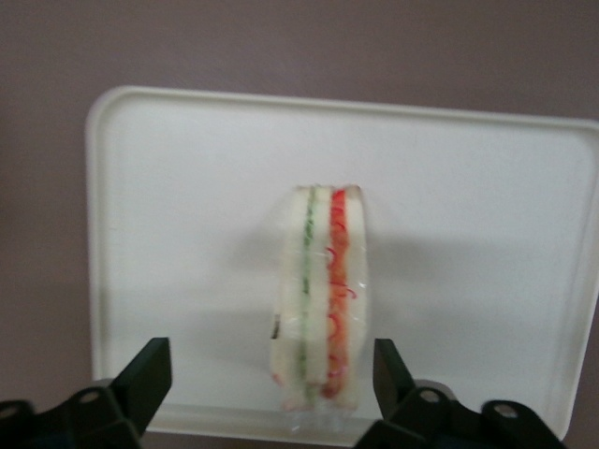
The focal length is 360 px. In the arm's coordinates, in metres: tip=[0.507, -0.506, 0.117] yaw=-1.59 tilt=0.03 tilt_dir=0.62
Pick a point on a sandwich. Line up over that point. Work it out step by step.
Sandwich: pixel (323, 299)
Going straight down, the gripper lands at: (283, 301)
Offset right in the image: about 0.024 m
Offset up in the image: about 0.002 m
Image right, in the arm's axes = (cos(yaw), sin(yaw)) = (cos(-1.59), sin(-1.59)) = (-0.019, -1.000)
Image up, in the arm's axes = (-sin(yaw), cos(yaw)) = (1.000, -0.019)
Move = offset right * image right + offset up * image up = 0.024 * (-0.019, -1.000) + 0.002 * (1.000, -0.019) = (0.002, -0.024) m
New position = tip + move = (0.507, -0.506) + (0.002, -0.024) = (0.509, -0.530) m
Distance to move = sqrt(0.002^2 + (-0.024)^2) = 0.024 m
Lined up to begin with (within 0.02 m)? 0.024 >= 0.02, so no
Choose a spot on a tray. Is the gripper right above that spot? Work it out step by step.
Tray: pixel (188, 187)
Going straight down, the gripper lands at: (283, 301)
Offset right in the image: about -0.074 m
Offset up in the image: about 0.068 m
Image right, in the arm's axes = (cos(yaw), sin(yaw)) = (cos(-1.59), sin(-1.59)) = (-0.019, -1.000)
Image up, in the arm's axes = (-sin(yaw), cos(yaw)) = (1.000, -0.019)
Move = offset right * image right + offset up * image up = -0.074 * (-0.019, -1.000) + 0.068 * (1.000, -0.019) = (0.069, 0.073) m
New position = tip + move = (0.507, -0.506) + (0.069, 0.073) = (0.576, -0.433) m
Distance to move = sqrt(0.069^2 + 0.073^2) = 0.100 m
Lined up (within 0.02 m)? 0.100 >= 0.02, so no
